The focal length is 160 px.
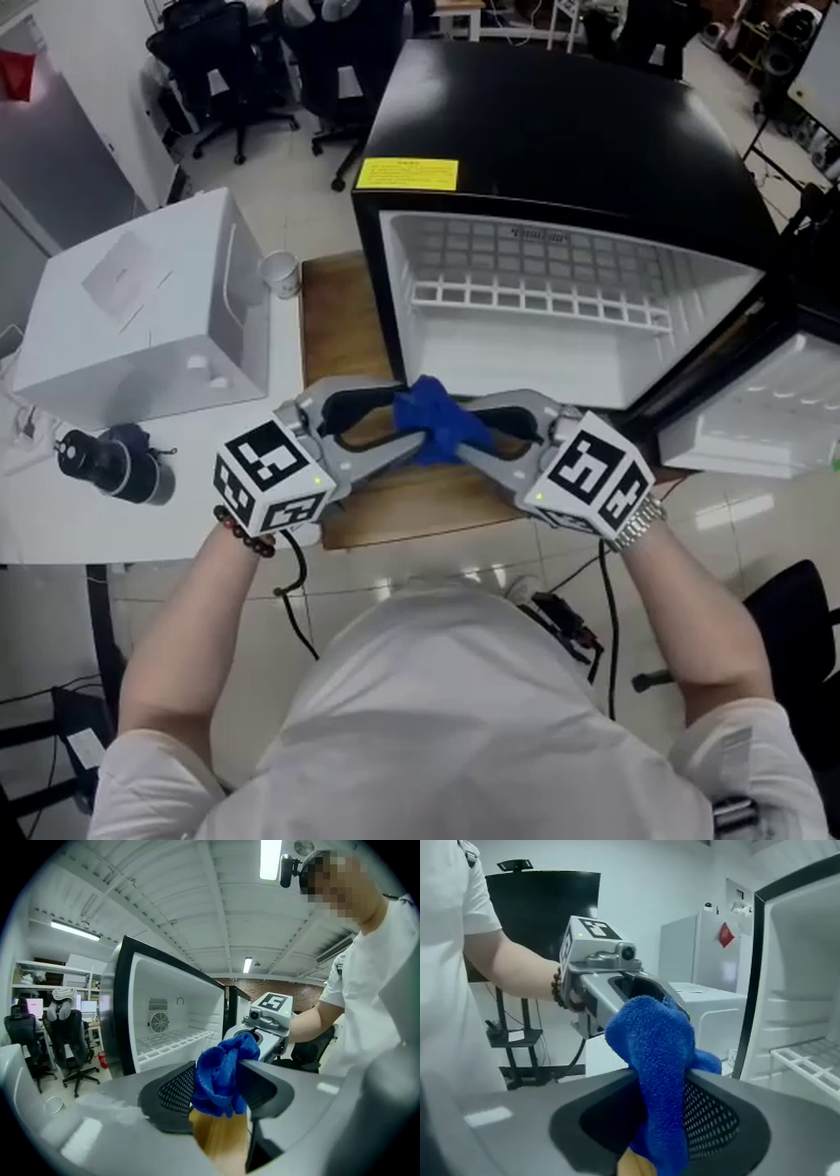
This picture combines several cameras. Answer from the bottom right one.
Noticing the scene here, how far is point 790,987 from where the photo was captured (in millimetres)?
145

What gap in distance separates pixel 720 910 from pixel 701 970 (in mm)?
951

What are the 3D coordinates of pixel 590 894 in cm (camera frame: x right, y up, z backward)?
(-27.7, 70.6, -88.7)

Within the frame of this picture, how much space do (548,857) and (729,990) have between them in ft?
6.455

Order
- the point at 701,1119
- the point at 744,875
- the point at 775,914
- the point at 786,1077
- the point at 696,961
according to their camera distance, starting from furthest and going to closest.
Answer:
the point at 744,875
the point at 696,961
the point at 786,1077
the point at 775,914
the point at 701,1119

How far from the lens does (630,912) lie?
4.275 feet

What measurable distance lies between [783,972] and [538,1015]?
1.548 meters

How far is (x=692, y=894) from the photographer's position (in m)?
1.313

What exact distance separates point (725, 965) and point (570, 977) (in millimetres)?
1209

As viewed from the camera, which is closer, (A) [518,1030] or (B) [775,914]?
(B) [775,914]

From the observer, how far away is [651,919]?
1.343m

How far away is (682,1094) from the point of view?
97mm

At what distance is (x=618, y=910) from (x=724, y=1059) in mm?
1382

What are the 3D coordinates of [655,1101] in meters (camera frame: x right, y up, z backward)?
(0.015, -0.060, -0.097)

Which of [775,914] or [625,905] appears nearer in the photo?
[775,914]

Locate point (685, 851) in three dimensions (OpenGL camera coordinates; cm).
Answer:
(51.1, 166.2, -117.2)

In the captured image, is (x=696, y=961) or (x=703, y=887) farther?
(x=703, y=887)

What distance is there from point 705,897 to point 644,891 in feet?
2.186

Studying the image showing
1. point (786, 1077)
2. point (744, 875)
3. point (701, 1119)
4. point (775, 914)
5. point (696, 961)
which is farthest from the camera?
point (744, 875)

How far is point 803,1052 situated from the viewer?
16.0 cm

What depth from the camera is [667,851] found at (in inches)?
45.69

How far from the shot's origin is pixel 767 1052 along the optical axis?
17.4 cm

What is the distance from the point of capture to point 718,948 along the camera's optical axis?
0.996 metres
